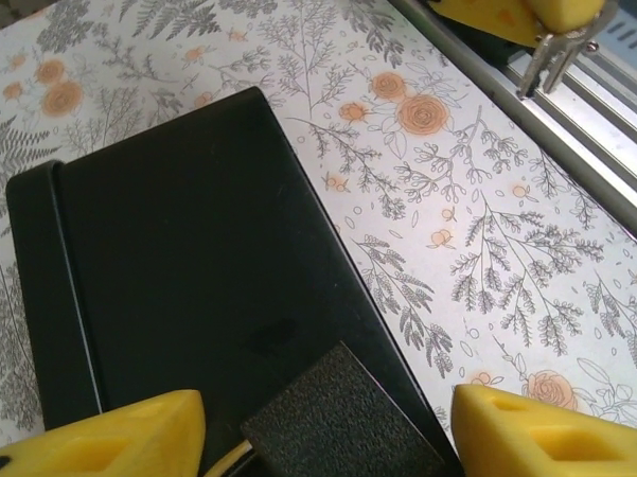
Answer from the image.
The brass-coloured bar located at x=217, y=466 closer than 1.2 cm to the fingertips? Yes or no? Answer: no
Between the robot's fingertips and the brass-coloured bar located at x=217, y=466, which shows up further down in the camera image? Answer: the brass-coloured bar located at x=217, y=466
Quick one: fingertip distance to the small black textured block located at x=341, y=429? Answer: 1.2 cm
